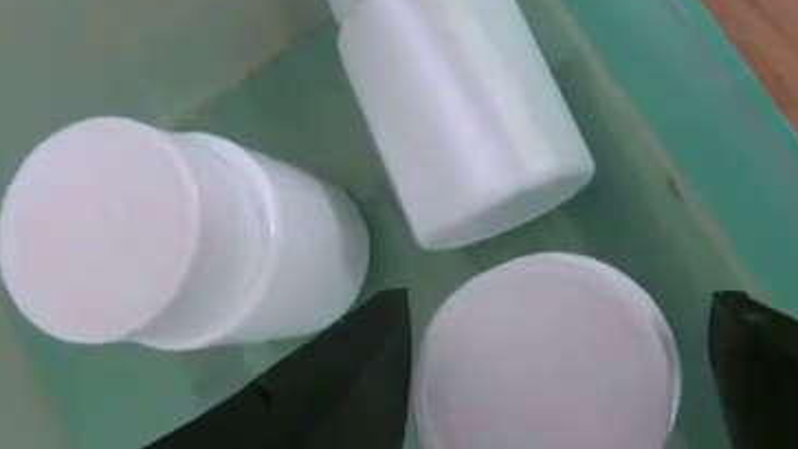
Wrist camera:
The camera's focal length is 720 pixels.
Work out how far the upright pill bottle is from the camera's viewpoint. Write numbers in words. Answer: four inches
